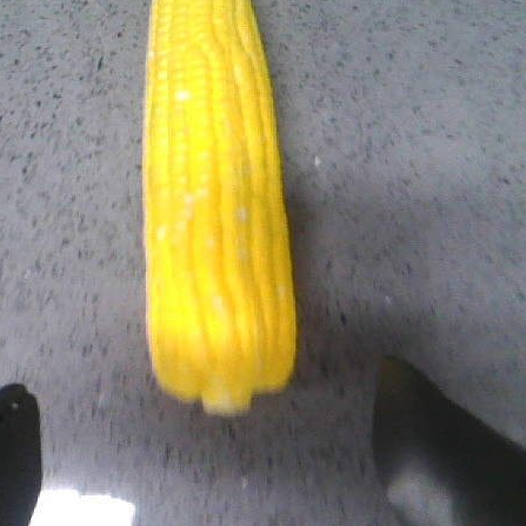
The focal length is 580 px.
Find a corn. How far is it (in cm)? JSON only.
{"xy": [220, 300], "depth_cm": 17.7}
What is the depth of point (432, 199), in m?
0.237
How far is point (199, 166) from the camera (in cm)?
18.6
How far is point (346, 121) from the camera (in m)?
0.242
